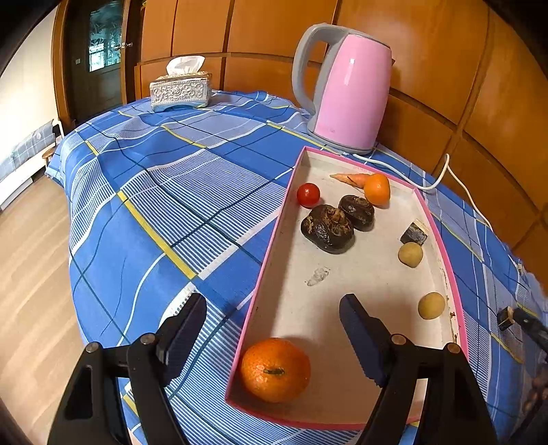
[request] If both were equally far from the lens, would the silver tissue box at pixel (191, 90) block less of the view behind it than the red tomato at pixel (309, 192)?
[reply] no
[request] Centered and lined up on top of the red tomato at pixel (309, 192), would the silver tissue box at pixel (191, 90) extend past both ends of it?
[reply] yes
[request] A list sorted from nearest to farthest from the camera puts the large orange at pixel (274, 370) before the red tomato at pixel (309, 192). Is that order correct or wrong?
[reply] correct
